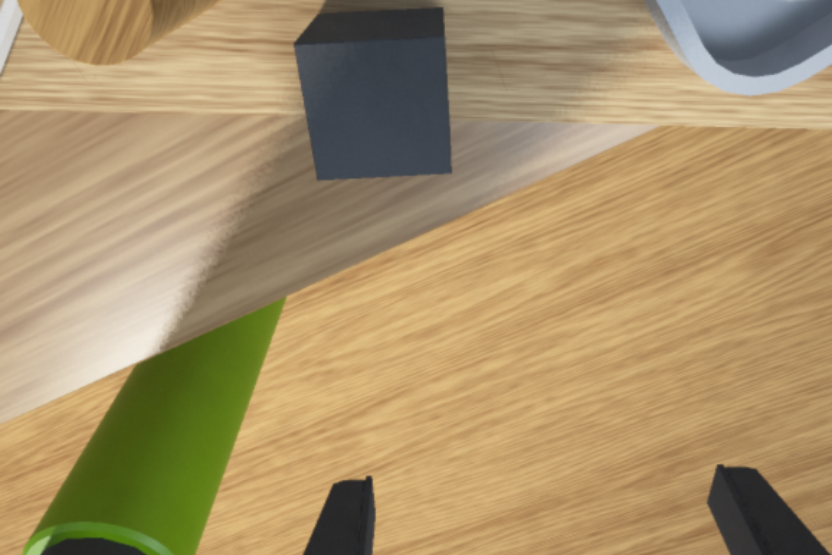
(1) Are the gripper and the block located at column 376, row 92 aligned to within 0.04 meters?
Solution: no
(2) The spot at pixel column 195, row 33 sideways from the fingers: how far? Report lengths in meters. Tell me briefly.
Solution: Maybe 0.109 meters to the left.
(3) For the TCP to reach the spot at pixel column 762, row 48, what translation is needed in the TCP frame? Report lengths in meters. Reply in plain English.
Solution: 0.102 meters to the right, 0.056 meters up and 0.150 meters forward from the fingertips.
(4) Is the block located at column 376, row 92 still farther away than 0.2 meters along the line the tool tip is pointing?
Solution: no
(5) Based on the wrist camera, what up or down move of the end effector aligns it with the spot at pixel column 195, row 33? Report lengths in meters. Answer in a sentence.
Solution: It's 0.061 meters up.
